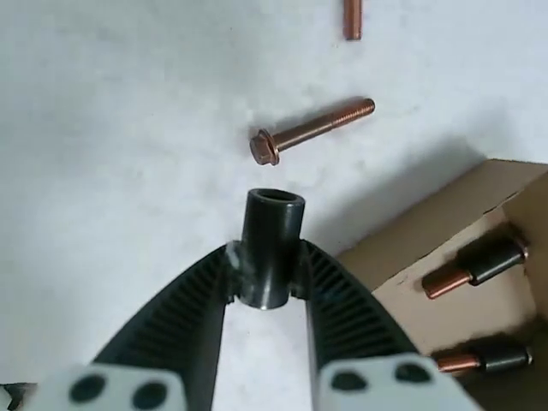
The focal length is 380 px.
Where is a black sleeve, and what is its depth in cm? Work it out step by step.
Pixel: (274, 219)
Edges: (251, 306), (276, 189)
Apparent size = √((276 − 251)² + (306 − 189)²) = 120 px
Physical size ≈ 4.1 cm
Distance from the camera = focal length × physical size ÷ apparent size = 380 × 4.1 ÷ 120 = 13.0 cm
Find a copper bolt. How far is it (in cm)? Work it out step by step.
Pixel: (310, 132)
Edges: (251, 152), (369, 114)
Apparent size = √((369 − 251)² + (152 − 114)²) = 124 px
Physical size ≈ 8.1 cm
Distance from the camera = focal length × physical size ÷ apparent size = 380 × 8.1 ÷ 124 = 24.8 cm
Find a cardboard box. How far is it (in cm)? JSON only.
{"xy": [411, 231], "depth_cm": 25.8}
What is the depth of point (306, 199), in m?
0.25
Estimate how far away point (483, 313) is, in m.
0.32
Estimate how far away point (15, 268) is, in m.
0.21
